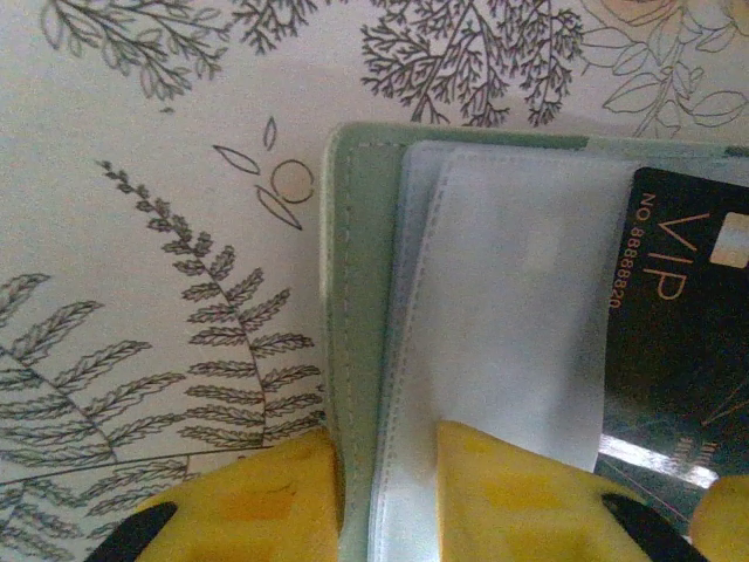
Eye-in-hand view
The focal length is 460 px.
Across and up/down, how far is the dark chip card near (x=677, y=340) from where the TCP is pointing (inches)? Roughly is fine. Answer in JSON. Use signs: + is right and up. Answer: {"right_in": 3, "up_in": 1}
